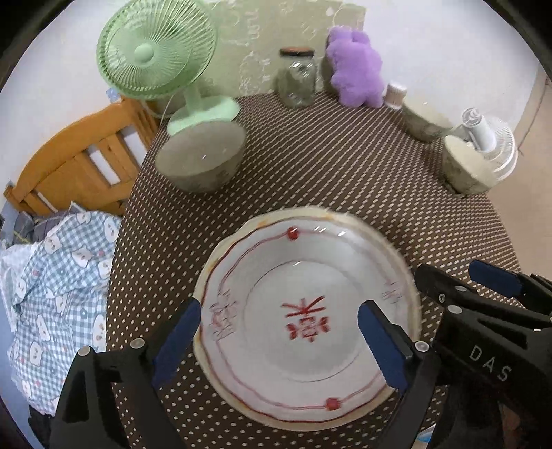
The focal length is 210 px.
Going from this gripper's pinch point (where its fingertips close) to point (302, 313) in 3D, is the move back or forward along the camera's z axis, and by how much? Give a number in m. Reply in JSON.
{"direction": "forward", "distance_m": 0.046}

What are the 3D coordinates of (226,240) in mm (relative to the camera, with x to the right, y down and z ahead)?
(-50, 0, 202)

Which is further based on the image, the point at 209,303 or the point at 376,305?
the point at 209,303

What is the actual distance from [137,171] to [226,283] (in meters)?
0.618

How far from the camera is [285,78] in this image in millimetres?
332

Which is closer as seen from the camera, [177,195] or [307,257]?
[307,257]

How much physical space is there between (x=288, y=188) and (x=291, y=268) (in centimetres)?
13.0

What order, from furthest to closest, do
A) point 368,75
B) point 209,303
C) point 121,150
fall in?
1. point 121,150
2. point 368,75
3. point 209,303

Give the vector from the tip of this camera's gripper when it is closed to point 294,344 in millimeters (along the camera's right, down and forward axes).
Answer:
(14, 53, 33)

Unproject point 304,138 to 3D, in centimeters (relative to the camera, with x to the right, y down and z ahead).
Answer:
(4.6, -17.7, 33.7)

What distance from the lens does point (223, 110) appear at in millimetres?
380

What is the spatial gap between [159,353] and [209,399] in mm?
149

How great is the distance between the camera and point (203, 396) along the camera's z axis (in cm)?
16.1

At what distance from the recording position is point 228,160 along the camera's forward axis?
21.8cm

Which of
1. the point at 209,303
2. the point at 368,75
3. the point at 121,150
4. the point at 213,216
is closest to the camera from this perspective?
the point at 209,303

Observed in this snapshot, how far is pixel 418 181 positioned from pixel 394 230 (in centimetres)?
12.7

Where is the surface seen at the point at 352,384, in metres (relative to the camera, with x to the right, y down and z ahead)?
(0.058, 0.111, 0.129)

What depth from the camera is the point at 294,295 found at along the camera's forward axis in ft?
0.604

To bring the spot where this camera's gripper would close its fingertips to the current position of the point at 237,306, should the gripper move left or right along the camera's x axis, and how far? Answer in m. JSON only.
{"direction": "left", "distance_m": 0.034}

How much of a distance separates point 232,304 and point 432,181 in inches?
14.33

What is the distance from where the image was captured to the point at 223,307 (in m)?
0.163

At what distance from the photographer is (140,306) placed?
20.5cm

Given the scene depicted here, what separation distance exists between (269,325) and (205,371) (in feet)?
0.222

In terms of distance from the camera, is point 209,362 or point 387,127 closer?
point 209,362

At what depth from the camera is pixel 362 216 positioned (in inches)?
10.00

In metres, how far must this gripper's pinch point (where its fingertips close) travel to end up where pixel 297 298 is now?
0.058

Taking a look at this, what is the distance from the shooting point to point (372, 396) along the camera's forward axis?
0.382 ft
